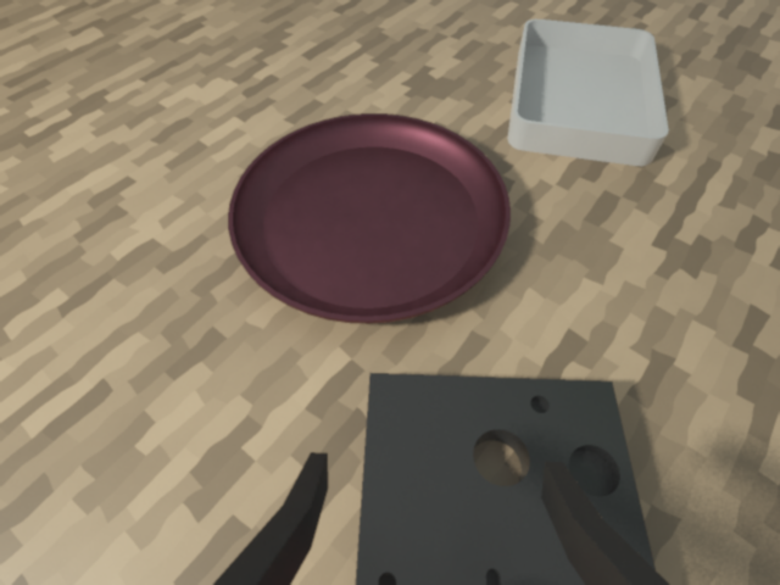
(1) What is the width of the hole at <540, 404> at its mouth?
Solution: 9 millimetres
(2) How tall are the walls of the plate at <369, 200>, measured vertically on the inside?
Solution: 16 millimetres
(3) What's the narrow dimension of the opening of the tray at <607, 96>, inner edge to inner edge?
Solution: 104 millimetres
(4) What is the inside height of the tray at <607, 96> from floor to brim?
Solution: 23 millimetres
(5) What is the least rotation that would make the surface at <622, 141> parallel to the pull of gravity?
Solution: 1°
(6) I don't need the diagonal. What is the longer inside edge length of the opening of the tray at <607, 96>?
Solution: 143 millimetres
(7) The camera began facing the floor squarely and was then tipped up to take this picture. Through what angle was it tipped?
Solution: 34°
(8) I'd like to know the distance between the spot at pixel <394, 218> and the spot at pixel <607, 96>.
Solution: 224 millimetres
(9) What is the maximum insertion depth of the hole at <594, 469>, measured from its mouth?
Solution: 9 millimetres
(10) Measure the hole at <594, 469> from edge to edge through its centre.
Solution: 23 millimetres
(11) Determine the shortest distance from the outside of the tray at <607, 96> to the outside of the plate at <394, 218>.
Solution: 41 millimetres
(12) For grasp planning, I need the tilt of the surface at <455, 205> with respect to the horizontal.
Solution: 0°
